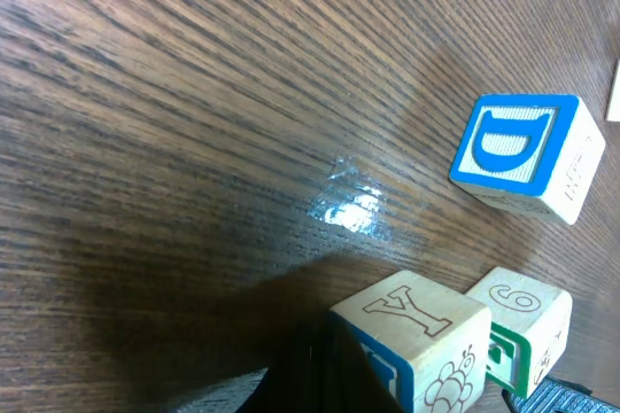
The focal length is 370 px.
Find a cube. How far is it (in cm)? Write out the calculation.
Pixel: (533, 143)
Endpoints: (467, 126), (593, 173)
Apparent size = √((593 - 467)² + (173 - 126)²) = 134 px
Physical size ≈ 3.9 cm
Distance = focal length × physical size / apparent size = 370 × 3.9 / 134 = 10.8 cm
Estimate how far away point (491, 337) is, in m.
0.126
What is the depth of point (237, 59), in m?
0.070
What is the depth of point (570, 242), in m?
0.202
